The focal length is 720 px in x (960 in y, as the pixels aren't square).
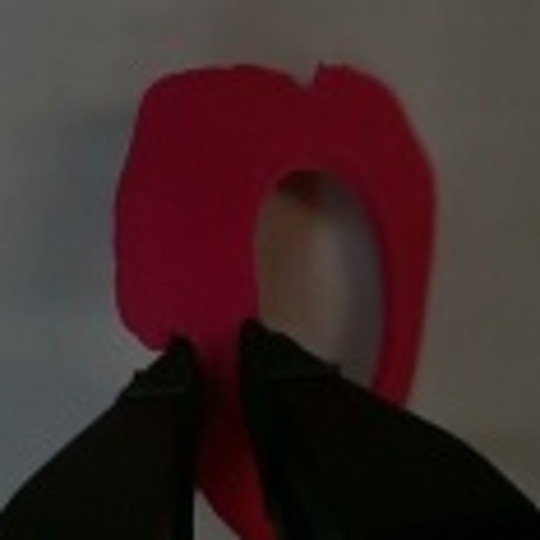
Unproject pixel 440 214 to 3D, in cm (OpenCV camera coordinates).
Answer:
(5.8, -1.4, 25.4)

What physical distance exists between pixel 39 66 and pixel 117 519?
0.613 feet

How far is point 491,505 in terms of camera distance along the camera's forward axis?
3.14 inches

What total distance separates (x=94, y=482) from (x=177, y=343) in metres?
0.047

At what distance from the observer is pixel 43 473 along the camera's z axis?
9.0 centimetres

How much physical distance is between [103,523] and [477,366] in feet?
0.650

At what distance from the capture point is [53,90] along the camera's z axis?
24.1cm

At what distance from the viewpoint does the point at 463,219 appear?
0.254 meters

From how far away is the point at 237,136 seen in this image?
164 mm

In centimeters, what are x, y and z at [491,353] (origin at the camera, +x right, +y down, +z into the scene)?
(7.6, 2.1, 25.6)

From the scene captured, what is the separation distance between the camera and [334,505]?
84 mm

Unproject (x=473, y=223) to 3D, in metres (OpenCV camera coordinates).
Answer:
(0.069, -0.012, 0.254)

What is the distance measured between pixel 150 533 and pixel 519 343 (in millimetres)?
204

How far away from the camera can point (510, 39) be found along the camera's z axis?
25.3cm

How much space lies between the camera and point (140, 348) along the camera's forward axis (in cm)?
24.5

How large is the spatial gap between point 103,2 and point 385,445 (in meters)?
0.185

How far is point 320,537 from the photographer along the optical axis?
0.092 m
